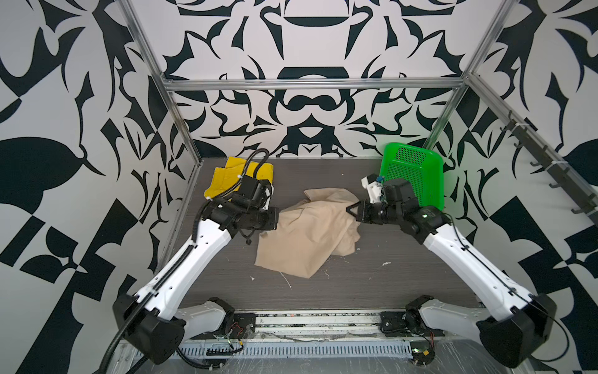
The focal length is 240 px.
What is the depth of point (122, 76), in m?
0.762
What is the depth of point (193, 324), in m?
0.528
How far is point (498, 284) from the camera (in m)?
0.426
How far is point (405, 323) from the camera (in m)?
0.735
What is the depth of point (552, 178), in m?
0.604
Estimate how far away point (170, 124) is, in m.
1.063
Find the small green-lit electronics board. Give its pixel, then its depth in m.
(423, 354), 0.714 m
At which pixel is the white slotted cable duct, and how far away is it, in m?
(329, 347), 0.721 m
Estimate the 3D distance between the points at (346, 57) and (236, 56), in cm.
41.8
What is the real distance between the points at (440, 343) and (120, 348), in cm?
97.4
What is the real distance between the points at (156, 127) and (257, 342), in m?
0.871
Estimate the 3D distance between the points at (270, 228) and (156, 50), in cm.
79.2
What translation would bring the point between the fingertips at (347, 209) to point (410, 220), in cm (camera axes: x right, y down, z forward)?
10.1, -0.1, -22.1
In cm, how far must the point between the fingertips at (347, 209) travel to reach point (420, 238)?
26.2
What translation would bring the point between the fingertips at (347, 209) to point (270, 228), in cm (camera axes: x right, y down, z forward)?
-23.7, 3.9, -11.0
